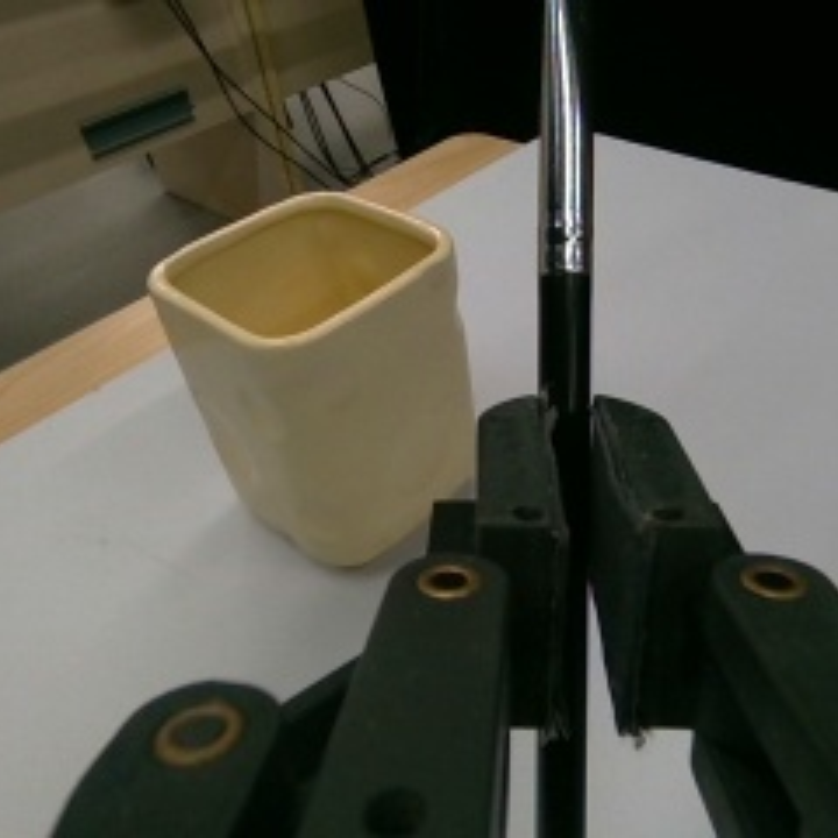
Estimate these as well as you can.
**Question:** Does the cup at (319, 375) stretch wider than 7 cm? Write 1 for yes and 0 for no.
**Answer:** 1

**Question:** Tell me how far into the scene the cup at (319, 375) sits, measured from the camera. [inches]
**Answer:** 8.7 in

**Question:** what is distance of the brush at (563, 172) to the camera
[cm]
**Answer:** 8.8 cm

